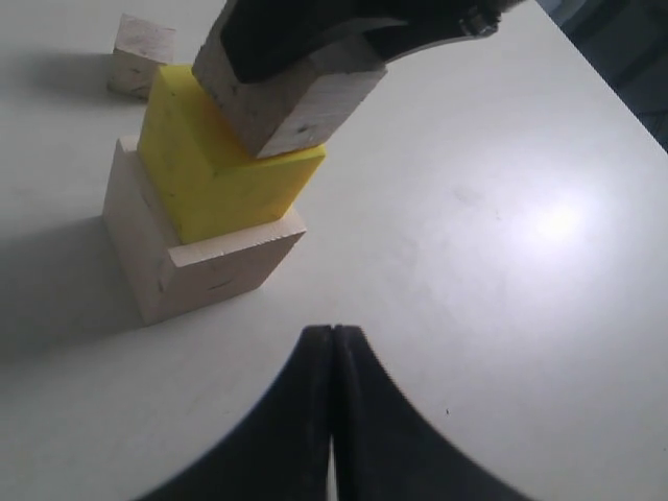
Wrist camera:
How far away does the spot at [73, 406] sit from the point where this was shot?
~10.7 inches.

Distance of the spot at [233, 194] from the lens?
~9.2 inches.

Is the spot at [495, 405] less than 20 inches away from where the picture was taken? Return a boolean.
True

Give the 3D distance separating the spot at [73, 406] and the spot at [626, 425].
~17.2 inches.

